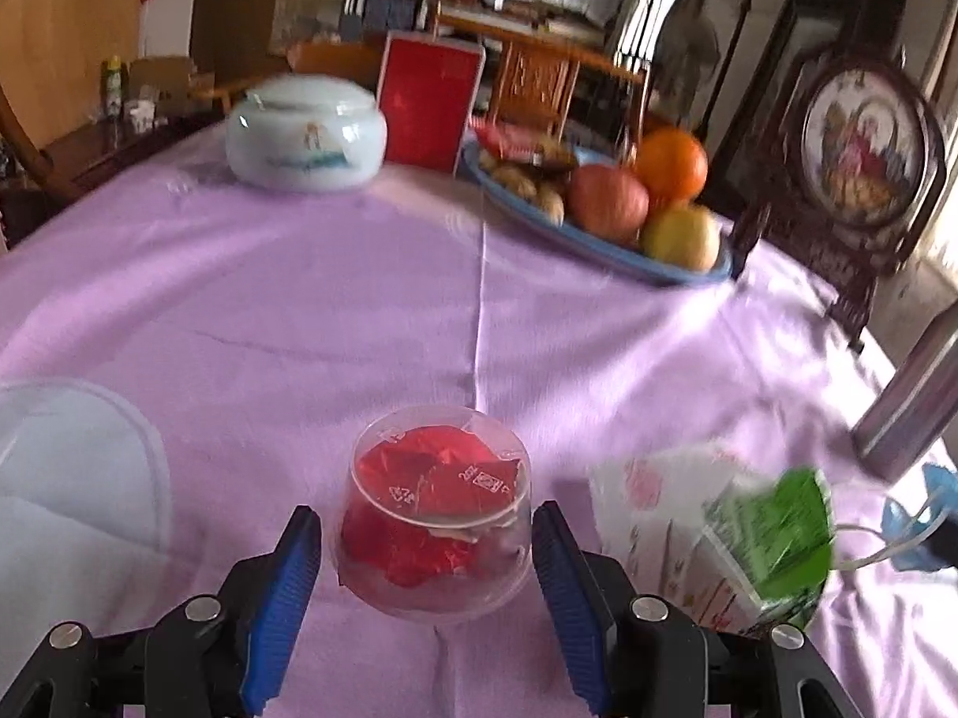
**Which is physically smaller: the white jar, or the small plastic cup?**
small plastic cup

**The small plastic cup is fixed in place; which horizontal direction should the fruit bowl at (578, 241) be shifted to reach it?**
left

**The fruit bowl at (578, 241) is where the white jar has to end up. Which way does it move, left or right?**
right

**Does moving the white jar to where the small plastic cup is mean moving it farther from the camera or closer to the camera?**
closer

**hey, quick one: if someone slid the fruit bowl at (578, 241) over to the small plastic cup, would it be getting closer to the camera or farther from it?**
closer

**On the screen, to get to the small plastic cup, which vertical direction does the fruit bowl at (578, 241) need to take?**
down

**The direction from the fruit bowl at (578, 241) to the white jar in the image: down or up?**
up

